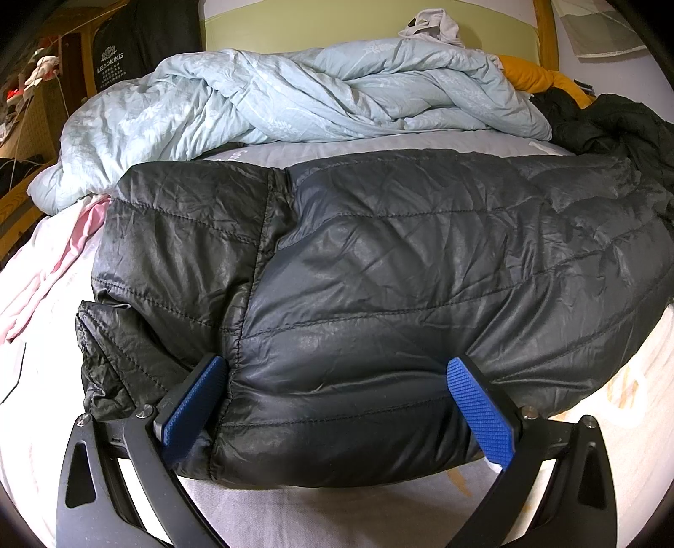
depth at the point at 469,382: 8.1 cm.
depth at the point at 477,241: 10.6 cm.
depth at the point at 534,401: 7.9 cm.
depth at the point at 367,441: 8.0 cm.
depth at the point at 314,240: 11.4 cm.
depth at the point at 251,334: 10.4 cm.
